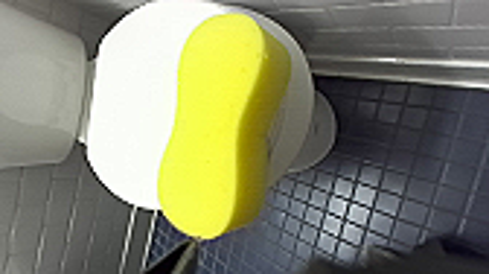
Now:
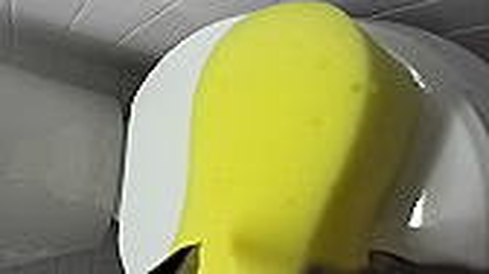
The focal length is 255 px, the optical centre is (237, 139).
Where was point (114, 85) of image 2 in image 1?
[67, 25]
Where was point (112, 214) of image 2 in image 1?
[74, 137]
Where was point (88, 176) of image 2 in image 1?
[53, 101]
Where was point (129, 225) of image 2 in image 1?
[88, 143]
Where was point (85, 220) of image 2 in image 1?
[50, 136]
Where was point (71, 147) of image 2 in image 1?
[37, 75]
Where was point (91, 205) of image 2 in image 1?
[55, 125]
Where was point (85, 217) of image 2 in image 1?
[50, 133]
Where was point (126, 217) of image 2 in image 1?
[85, 137]
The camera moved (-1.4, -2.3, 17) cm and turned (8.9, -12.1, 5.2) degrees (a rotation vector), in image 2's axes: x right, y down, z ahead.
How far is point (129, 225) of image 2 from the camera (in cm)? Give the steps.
Match in image 1: (88, 143)
Lens distortion: small
With the camera's turn undone = (88, 143) rotated by (-8.9, 12.1, -5.2) degrees = (154, 191)
Parallax in y = 191 − 225 = -34 px
Pixels from centre = 191 − 139 = 52 px
Depth = (focal length × move down − pixels from centre × move ahead) / parallax = (255 × (-2.3) − 52 × 17) / (-34) = (-586.5 − 884) / (-34) = -1470.5 / (-34) = 43.2 cm
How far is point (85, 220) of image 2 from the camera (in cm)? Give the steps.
Match in image 1: (50, 136)
Lens distortion: small
With the camera's turn undone = (50, 136) rotated by (-8.9, 12.1, -5.2) degrees = (123, 187)
Parallax in x = 123 − 85 = 38 px
Pixels from centre = 123 − 237 = -114 px
Depth = (focal length × move right − pixels from centre × move ahead) / parallax = (255 × (-1.4) − (-114) × 17) / 38 = (-357 − (-1938)) / 38 = 1581 / 38 = 41.6 cm
